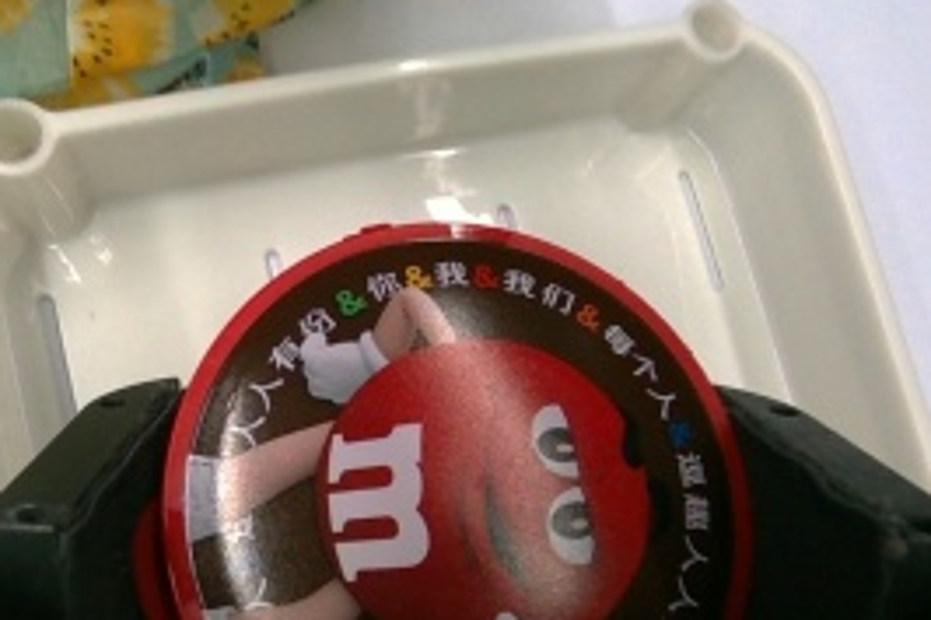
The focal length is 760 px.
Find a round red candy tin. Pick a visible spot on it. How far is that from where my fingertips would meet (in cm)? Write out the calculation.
Where the fingertips would meet: at (419, 415), depth ≈ 11.2 cm
Round red candy tin: at (460, 527), depth ≈ 8.0 cm
Forward = object depth − fingertip depth = 8.0 − 11.2 = -3.2 cm
Right of the fingertips ≈ 0.2 cm
Down from the fingertips ≈ 1.0 cm
Straight-line distance = √(forward² + right² + down²) = √((-3.2)² + 0.2² + 1.0²) = 3.4 cm
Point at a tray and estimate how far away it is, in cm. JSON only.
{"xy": [642, 141], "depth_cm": 21.7}
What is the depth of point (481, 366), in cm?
8.3
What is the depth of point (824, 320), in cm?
19.5
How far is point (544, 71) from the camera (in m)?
0.183
